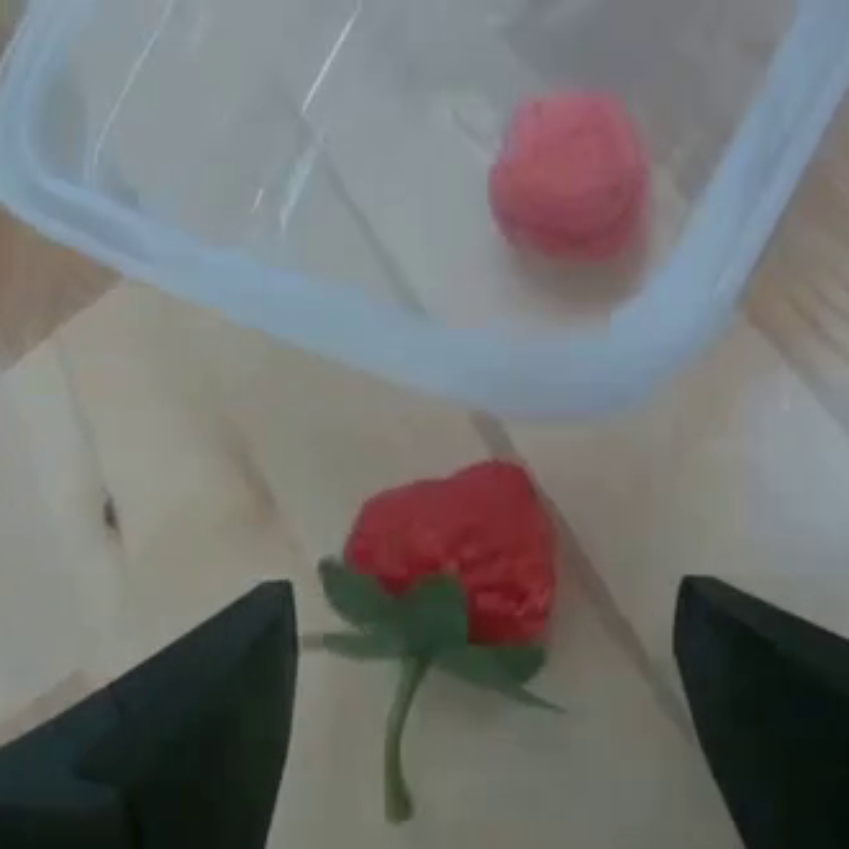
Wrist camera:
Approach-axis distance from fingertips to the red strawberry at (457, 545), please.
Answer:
12 millimetres from the fingertips.
